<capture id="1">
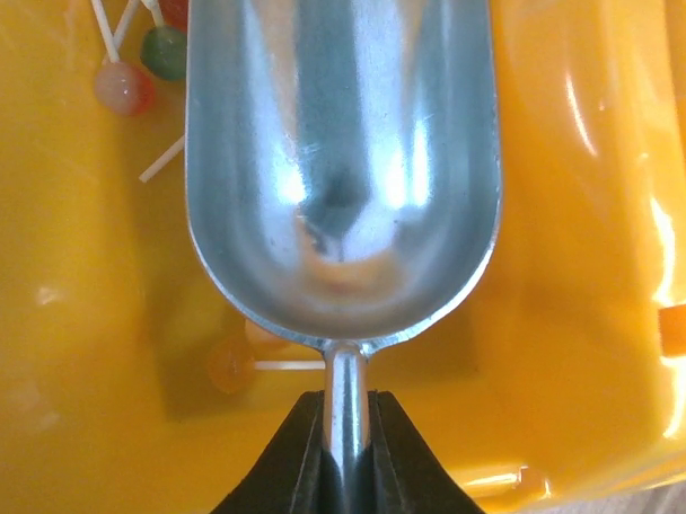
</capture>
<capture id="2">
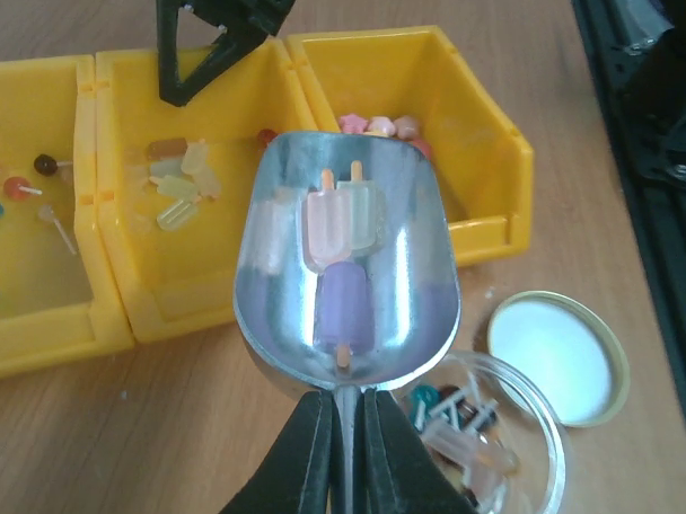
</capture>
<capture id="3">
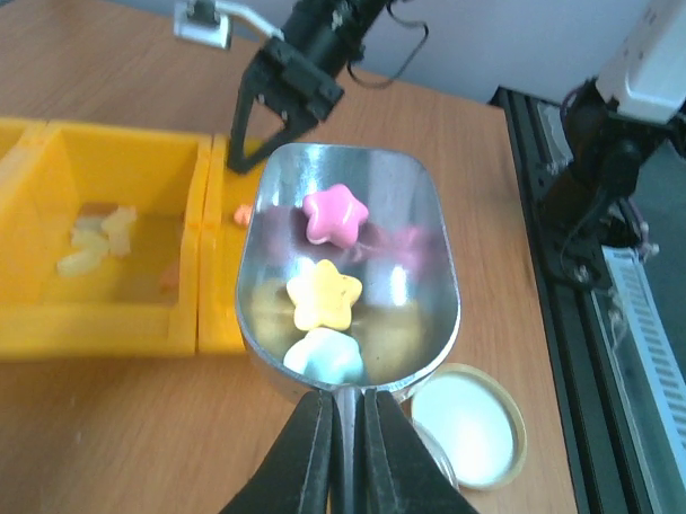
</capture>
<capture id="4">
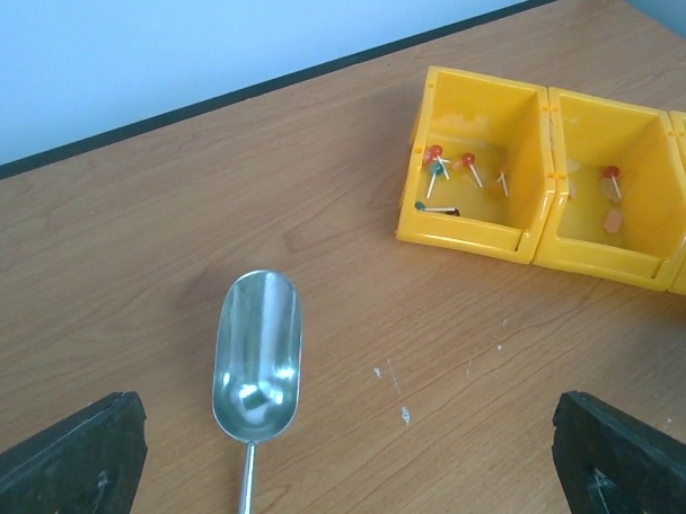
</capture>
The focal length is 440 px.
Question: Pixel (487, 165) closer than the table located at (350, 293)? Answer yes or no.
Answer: no

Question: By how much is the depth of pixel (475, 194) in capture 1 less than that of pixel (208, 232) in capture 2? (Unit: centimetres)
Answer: 21.2 centimetres

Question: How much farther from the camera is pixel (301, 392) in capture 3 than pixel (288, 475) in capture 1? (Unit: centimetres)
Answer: 3.8 centimetres

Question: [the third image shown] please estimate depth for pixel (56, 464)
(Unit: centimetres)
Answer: approximately 25.2 centimetres

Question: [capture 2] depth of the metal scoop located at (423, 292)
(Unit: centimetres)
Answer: approximately 11.8 centimetres

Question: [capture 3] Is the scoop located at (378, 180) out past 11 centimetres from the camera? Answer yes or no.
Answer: yes

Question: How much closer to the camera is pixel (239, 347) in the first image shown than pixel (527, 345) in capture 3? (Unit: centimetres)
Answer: 24.6 centimetres

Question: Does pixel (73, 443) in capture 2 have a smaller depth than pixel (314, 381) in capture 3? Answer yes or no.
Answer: no

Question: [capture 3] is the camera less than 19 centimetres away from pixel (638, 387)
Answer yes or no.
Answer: no

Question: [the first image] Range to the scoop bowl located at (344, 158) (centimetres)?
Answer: approximately 10.3 centimetres

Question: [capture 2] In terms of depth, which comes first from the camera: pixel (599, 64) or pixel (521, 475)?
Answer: pixel (521, 475)

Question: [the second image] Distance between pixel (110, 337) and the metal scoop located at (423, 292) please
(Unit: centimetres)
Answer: approximately 17.7 centimetres

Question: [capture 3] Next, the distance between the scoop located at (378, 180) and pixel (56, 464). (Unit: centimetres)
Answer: approximately 25.4 centimetres

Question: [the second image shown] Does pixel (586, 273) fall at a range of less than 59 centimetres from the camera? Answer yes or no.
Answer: yes

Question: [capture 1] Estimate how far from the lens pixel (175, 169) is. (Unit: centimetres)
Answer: approximately 13.2 centimetres

